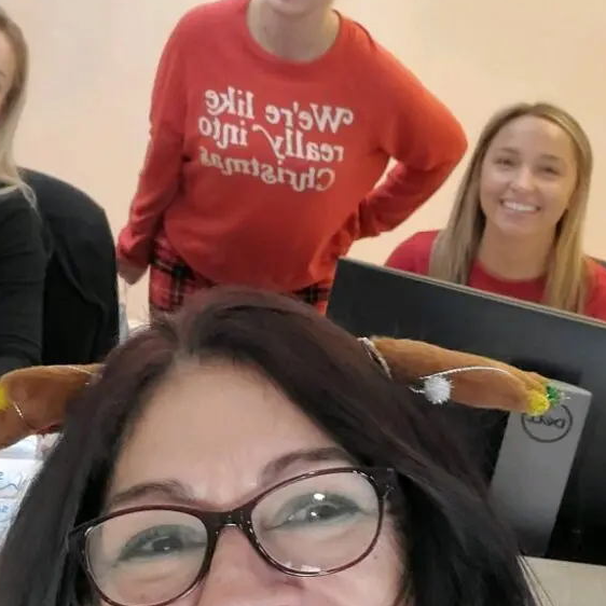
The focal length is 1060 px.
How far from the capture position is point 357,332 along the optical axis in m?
1.20

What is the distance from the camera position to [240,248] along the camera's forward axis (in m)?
2.20

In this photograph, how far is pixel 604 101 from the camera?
3.11 m

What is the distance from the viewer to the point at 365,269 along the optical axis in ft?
3.84

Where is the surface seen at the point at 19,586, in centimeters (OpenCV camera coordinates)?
(-22, 22, 82)

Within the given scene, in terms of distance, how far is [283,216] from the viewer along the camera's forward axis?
2.17m

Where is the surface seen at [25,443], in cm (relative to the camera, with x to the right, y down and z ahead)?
(-28, 14, 106)

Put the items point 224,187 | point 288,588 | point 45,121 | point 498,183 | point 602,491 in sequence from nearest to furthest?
1. point 288,588
2. point 602,491
3. point 498,183
4. point 224,187
5. point 45,121

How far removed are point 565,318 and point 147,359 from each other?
19.2 inches

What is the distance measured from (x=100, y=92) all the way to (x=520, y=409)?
254 centimetres

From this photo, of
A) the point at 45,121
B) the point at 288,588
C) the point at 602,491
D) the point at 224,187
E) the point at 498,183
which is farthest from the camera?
the point at 45,121

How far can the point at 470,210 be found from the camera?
1.89 metres

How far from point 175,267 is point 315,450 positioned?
1521mm

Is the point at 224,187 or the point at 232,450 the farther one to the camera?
the point at 224,187

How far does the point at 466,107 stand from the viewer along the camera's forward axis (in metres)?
3.13

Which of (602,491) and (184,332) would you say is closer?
(184,332)

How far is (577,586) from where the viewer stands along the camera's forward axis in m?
1.16

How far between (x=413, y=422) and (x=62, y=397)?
285 mm

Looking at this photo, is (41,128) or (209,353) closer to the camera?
(209,353)

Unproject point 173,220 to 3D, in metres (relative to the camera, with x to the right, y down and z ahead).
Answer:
(-0.28, -0.18, 2.27)

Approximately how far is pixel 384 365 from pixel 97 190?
2561 mm

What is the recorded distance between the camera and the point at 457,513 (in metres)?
0.81

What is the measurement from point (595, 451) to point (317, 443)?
1.48ft
